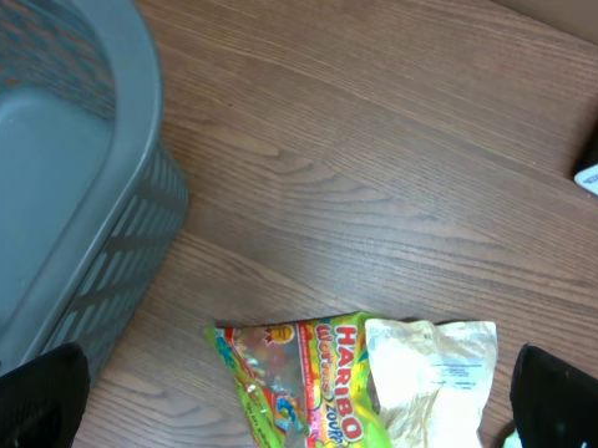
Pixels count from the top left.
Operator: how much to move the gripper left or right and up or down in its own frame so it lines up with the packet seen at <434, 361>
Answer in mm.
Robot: Right 130 mm, down 213 mm
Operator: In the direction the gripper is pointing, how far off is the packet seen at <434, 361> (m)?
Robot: 0.218 m
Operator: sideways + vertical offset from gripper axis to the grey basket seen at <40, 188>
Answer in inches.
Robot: Left 11.0 in, down 3.2 in
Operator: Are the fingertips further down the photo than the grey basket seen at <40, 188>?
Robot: Yes
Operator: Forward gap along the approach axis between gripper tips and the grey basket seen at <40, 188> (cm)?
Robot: 33.5 cm
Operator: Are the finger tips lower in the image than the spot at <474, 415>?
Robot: No
